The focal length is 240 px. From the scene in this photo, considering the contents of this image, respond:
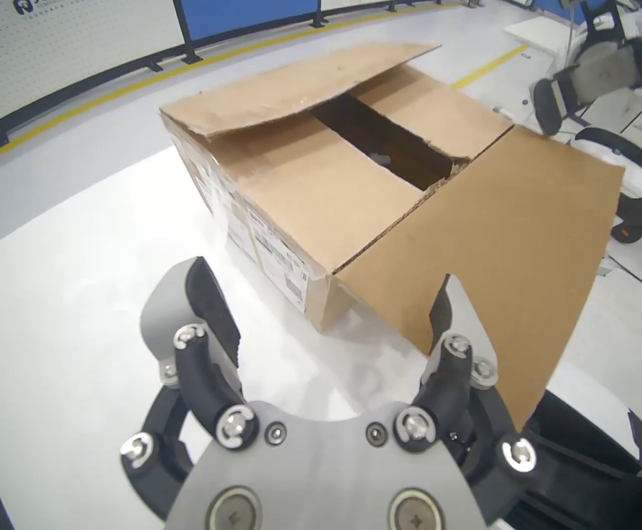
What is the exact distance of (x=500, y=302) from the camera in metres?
0.146

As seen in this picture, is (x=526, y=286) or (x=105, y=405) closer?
(x=526, y=286)

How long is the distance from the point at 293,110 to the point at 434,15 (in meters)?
4.631

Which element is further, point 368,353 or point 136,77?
point 136,77

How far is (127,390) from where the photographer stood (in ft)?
0.806

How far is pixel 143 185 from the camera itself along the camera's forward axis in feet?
1.241

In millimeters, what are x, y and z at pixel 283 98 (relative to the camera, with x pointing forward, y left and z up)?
(211, 39, 150)

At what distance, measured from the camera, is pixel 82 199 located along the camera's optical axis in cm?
35.5

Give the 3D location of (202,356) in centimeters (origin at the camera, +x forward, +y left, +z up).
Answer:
(7.3, 3.9, -2.8)

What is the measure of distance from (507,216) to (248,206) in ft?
0.672

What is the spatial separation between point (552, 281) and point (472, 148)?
14.4cm

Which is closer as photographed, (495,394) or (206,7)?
(495,394)

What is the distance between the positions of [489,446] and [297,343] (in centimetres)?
23.8

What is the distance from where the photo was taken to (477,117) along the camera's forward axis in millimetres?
254

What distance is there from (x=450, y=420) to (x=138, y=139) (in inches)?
75.72

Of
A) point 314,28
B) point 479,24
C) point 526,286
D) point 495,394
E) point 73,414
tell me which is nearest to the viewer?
point 495,394

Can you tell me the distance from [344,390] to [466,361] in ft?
0.701

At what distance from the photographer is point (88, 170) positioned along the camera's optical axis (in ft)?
4.029

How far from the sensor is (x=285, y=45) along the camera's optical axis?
2070 millimetres

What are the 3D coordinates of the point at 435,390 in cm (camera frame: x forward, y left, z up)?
(7.1, -3.3, -3.8)

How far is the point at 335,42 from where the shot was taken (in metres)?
2.188

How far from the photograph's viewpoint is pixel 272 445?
0.056 m

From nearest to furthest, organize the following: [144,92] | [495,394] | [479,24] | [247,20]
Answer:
[495,394], [144,92], [247,20], [479,24]
